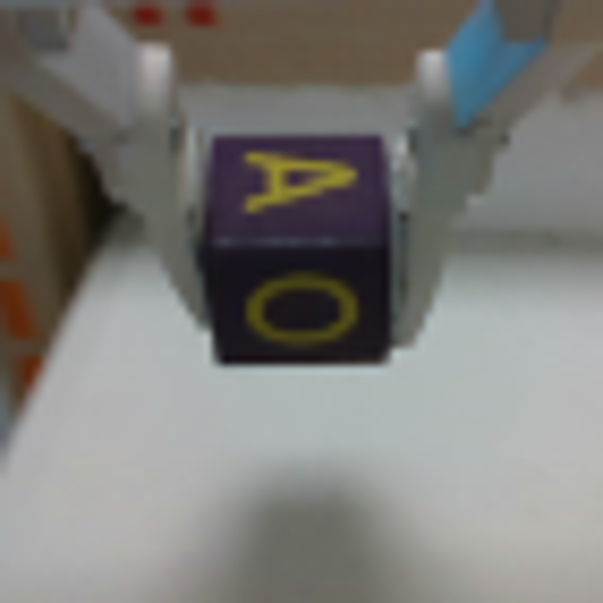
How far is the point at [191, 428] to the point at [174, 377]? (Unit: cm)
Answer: 2.3 cm
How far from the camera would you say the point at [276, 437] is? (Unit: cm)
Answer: 26.8 cm
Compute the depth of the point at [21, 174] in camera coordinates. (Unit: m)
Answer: 0.291 m
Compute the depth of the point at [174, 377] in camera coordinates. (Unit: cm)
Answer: 28.9 cm
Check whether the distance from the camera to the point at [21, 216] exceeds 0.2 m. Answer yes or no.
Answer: yes
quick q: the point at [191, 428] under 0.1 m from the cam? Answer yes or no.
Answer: no
